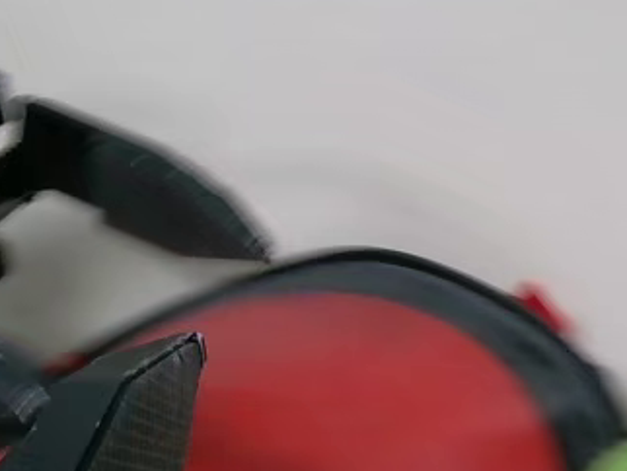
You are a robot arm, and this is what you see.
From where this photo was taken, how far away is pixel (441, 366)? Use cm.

20.7 centimeters.

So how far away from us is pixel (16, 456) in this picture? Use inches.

2.7 inches.

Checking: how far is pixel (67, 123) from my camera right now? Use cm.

19.9 centimeters.

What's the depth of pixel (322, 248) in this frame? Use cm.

27.4 centimeters.

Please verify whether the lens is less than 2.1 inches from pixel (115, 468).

Nope.

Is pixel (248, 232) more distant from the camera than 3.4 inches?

Yep.

